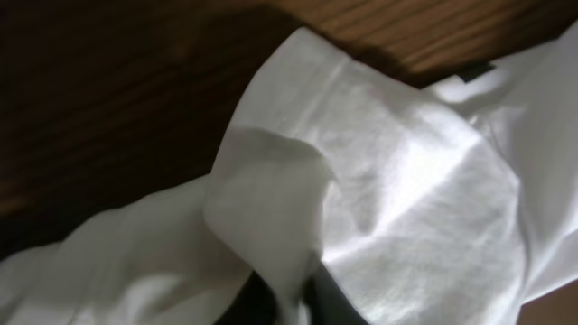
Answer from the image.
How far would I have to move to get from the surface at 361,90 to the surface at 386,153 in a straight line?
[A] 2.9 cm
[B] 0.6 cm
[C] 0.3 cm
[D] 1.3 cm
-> [A] 2.9 cm
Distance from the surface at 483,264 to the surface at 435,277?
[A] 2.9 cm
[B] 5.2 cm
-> [A] 2.9 cm
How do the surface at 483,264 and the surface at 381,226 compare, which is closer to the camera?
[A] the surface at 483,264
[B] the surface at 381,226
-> [B] the surface at 381,226
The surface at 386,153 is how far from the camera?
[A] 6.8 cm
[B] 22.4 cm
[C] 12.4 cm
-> [C] 12.4 cm
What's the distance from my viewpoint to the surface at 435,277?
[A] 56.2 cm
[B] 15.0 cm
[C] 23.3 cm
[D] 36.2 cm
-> [B] 15.0 cm
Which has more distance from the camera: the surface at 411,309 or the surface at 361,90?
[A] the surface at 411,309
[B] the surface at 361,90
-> [A] the surface at 411,309
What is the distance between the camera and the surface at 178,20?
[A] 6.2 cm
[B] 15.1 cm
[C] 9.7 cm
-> [C] 9.7 cm
